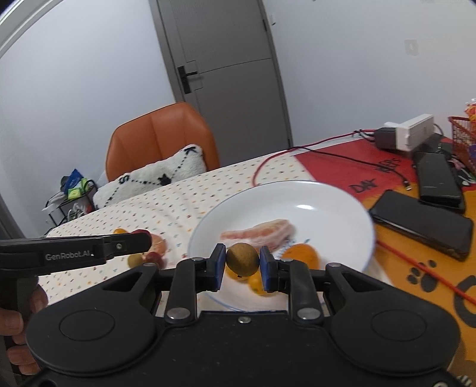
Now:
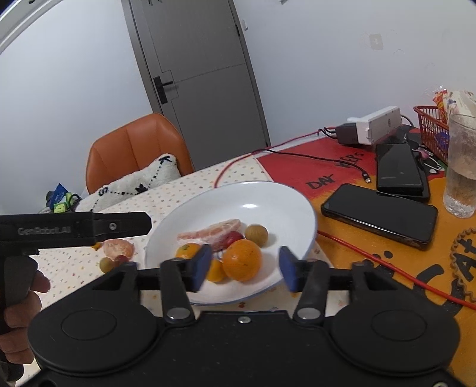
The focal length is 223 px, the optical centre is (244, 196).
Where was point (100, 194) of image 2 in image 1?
[120, 182]
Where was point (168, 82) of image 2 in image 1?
[192, 72]
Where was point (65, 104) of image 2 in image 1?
[85, 89]
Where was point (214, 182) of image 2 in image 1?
[252, 177]
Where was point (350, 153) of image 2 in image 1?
[387, 158]
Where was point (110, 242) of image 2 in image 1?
hidden
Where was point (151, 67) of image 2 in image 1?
[176, 57]
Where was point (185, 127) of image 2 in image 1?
[207, 119]
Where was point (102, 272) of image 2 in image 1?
[128, 268]
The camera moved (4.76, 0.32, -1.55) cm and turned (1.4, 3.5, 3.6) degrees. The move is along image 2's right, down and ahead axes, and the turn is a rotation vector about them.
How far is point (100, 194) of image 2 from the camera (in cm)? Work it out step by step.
Match in image 1: (120, 182)
Lens distortion: too large to triangulate
Depth by eye ≈ 74.2 cm
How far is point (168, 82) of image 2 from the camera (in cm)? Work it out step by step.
Match in image 1: (192, 72)
Lens distortion: too large to triangulate
Depth by eye ≈ 153.6 cm
